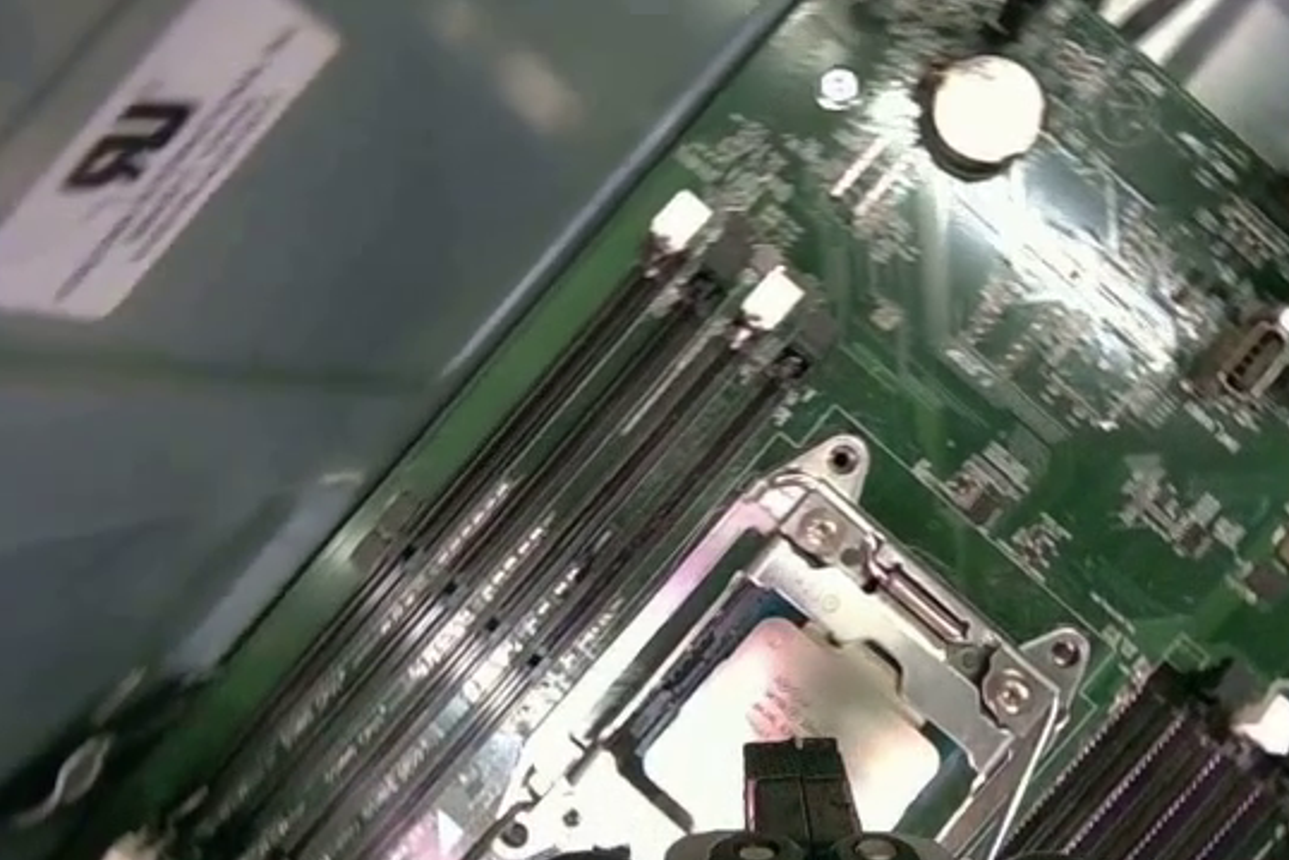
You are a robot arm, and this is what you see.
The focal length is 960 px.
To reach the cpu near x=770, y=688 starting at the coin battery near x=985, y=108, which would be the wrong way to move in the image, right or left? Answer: right
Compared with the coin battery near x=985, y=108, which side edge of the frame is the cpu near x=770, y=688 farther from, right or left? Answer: right
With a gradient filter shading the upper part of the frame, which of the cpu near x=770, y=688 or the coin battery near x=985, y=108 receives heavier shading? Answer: the coin battery
